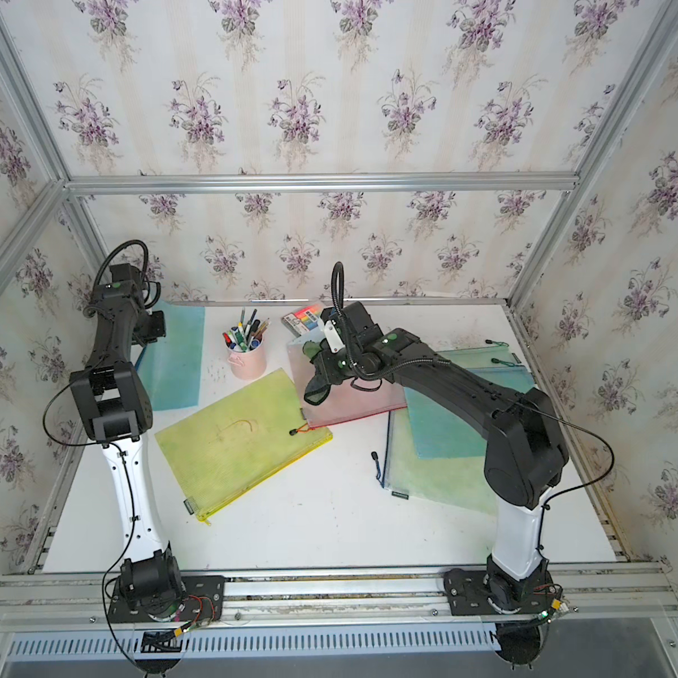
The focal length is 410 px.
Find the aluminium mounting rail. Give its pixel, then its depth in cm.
(55, 601), 75.8 cm
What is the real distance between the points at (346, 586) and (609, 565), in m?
0.514
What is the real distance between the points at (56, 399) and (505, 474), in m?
0.609
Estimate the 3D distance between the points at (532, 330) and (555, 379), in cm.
16.9
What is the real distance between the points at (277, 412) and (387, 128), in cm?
69.7
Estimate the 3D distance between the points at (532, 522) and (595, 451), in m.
0.543
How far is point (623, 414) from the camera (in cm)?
88.7
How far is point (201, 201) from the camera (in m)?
1.038
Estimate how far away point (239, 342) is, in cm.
98.6
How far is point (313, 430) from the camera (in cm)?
96.9
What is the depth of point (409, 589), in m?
0.772
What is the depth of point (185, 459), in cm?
92.8
